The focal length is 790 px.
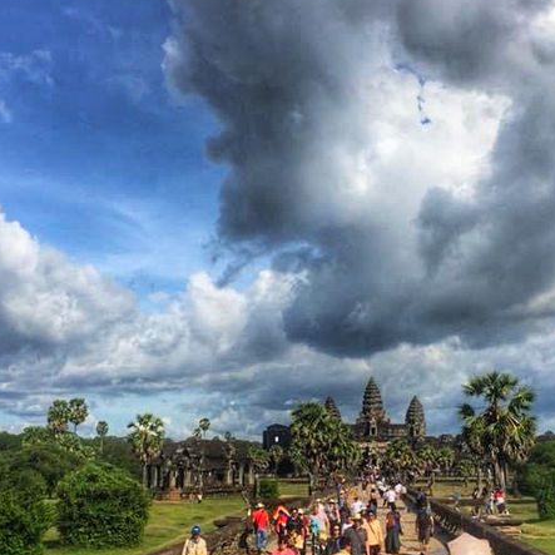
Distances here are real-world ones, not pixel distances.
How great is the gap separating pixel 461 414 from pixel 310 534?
32723 millimetres

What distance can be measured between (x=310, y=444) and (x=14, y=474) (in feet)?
106

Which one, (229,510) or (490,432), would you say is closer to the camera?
(490,432)

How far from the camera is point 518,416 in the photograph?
52045 mm

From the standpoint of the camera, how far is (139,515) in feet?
137

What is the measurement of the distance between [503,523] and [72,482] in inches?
893

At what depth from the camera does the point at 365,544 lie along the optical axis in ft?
60.9

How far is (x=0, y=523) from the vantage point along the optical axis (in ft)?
123

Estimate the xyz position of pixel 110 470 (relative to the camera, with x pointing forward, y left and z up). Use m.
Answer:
(46.22, 9.66, -11.23)

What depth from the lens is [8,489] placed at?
1588 inches

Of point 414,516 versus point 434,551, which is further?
point 414,516

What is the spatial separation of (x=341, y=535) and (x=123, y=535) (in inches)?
1040

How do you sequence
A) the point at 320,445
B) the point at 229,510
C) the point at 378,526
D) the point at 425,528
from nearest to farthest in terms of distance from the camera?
the point at 378,526
the point at 425,528
the point at 229,510
the point at 320,445

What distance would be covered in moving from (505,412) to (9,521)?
101 ft

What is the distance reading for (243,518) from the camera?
89.6ft

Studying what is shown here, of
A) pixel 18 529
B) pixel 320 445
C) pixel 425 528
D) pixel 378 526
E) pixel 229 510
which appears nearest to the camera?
pixel 378 526

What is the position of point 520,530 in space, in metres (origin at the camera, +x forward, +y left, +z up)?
(38.35, -11.90, -12.41)

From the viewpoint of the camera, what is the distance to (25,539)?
3768cm

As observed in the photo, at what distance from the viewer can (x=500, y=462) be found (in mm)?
60876

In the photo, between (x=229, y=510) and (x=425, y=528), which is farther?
(x=229, y=510)

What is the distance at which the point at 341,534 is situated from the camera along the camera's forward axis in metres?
18.0

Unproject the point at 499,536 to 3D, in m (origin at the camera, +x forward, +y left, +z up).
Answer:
(19.99, -5.65, -6.62)

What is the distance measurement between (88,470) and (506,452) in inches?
1054
